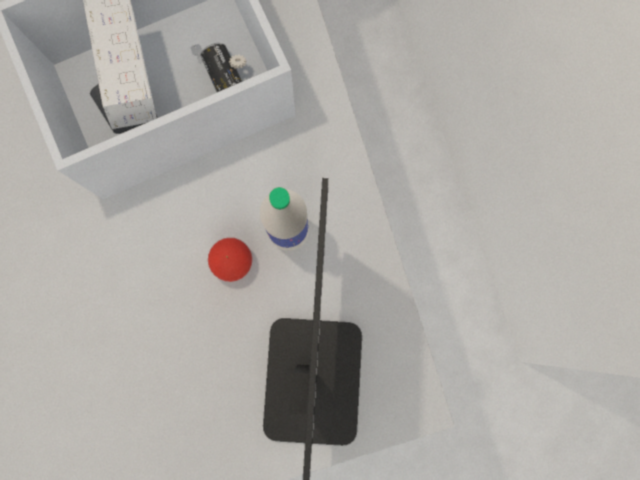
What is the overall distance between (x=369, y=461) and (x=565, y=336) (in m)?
0.68

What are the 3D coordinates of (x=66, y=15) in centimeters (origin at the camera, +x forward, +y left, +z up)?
(115.0, 44.4, 39.3)

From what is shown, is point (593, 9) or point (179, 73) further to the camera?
point (179, 73)

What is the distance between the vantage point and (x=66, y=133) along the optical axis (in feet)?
3.71

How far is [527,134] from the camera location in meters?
1.35

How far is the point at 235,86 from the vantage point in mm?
1046

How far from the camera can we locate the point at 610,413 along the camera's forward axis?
184.9cm

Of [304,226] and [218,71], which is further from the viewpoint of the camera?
[218,71]

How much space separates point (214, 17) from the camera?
4.244 feet

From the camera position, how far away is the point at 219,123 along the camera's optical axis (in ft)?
3.73

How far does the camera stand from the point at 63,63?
1279 mm

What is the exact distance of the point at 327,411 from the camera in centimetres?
117.9

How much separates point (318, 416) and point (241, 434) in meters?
0.14

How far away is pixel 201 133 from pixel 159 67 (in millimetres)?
228

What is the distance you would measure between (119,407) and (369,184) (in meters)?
0.62

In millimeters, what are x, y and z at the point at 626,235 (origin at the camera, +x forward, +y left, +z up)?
(1079, -504, 7)
